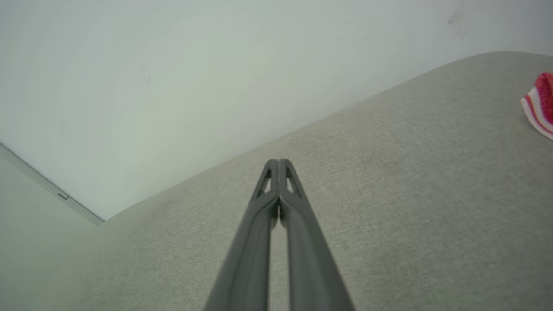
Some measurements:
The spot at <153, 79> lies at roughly 56.9 centimetres from the camera.
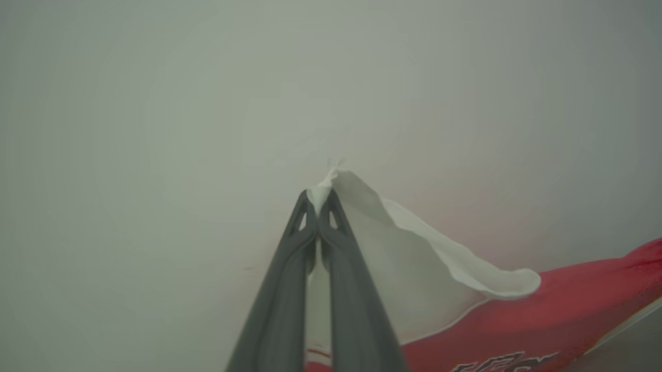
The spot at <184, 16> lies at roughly 21.2 centimetres from the camera.
